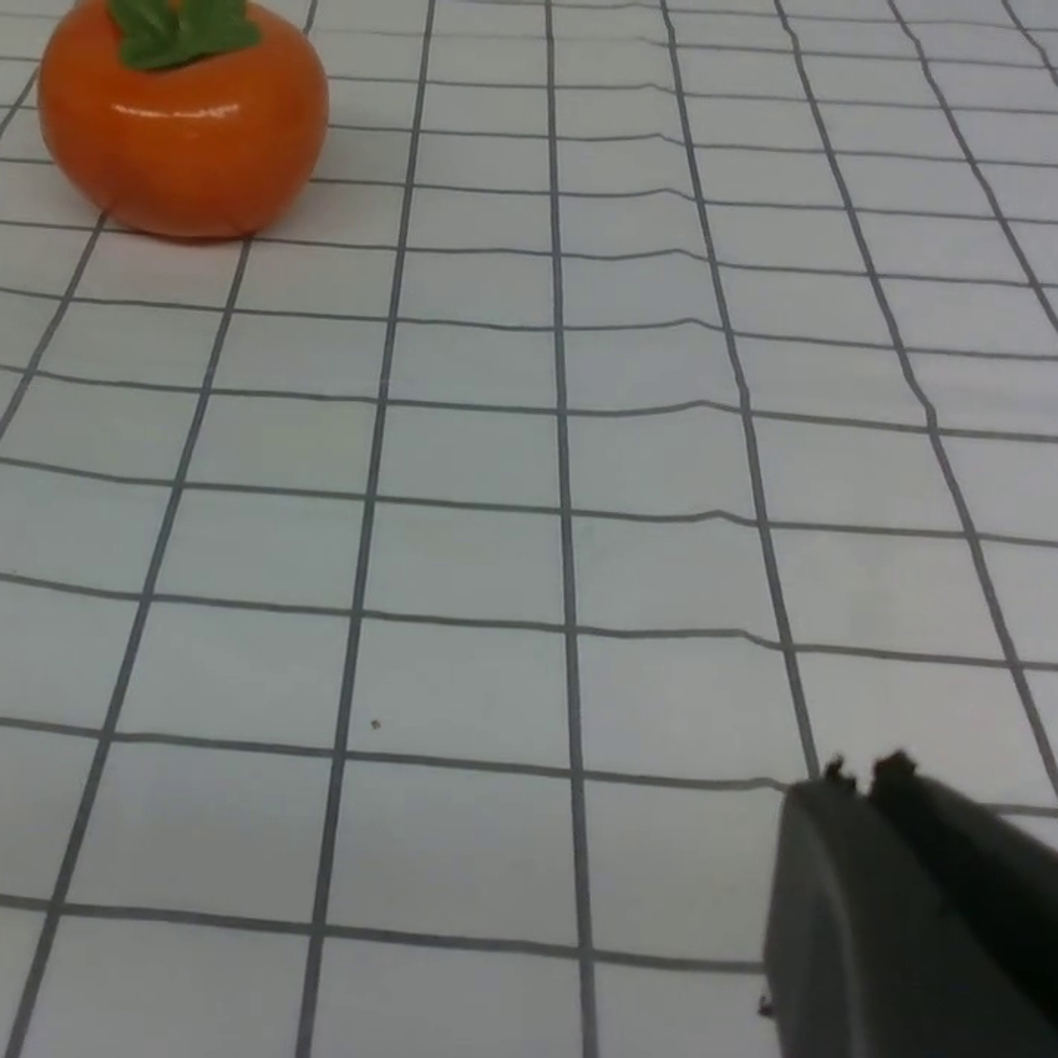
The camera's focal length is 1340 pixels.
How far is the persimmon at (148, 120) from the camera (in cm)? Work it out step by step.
Physical size ≈ 8.4 cm
Opposite edges: (40, 120), (328, 120)
Apparent size = 328 - 40 = 288 px
Depth = focal length · physical size / apparent size = 1340 · 8.4 / 288 = 39.1 cm
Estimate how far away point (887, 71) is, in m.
0.503
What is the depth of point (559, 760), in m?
0.271
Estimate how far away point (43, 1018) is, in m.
0.230
